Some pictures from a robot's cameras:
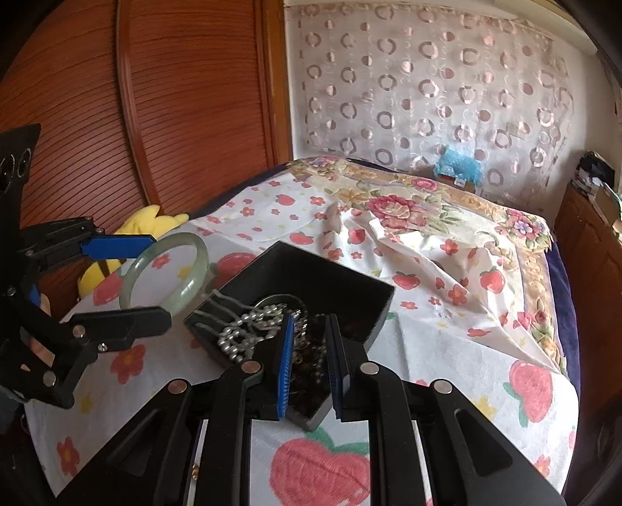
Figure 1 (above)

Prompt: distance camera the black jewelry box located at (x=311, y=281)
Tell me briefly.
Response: Roughly 9.3 inches from the viewpoint.

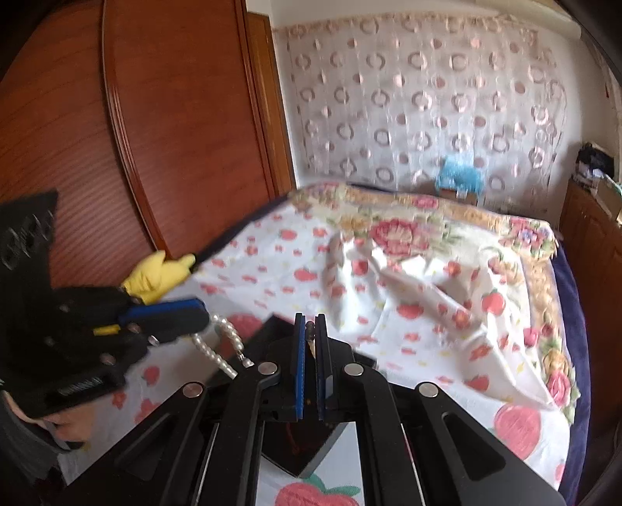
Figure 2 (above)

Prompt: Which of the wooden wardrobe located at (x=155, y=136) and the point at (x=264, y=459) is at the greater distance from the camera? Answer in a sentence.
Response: That would be the wooden wardrobe located at (x=155, y=136).

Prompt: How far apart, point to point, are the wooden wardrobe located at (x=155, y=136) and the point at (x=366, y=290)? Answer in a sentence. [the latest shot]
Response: I'd say 36.6 inches.

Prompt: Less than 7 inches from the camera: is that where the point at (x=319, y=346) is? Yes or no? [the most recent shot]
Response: Yes

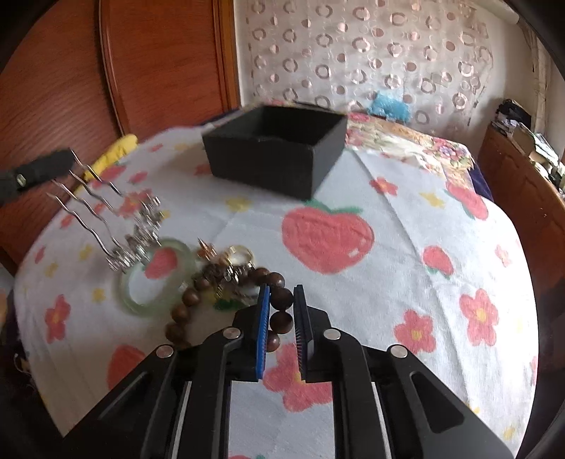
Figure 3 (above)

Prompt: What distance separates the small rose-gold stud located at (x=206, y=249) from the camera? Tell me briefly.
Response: Looks like 6.6 inches.

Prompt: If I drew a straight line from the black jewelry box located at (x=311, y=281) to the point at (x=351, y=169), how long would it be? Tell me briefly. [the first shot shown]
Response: About 44.5 inches apart.

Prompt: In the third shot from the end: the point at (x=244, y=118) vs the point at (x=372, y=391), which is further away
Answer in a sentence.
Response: The more distant is the point at (x=244, y=118).

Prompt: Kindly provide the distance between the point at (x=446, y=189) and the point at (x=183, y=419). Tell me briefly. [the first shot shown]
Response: 50.9 inches or so.

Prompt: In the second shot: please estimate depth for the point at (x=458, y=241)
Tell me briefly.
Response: Close to 33.3 inches.

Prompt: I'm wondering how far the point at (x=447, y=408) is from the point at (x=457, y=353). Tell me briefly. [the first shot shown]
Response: 7.1 inches

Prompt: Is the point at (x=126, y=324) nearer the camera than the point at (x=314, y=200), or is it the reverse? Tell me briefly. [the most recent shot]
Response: The point at (x=126, y=324).

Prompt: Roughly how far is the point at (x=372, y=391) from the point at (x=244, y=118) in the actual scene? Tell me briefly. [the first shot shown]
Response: 47.5 inches

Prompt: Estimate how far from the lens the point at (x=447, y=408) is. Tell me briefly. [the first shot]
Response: Looks like 2.1 inches.

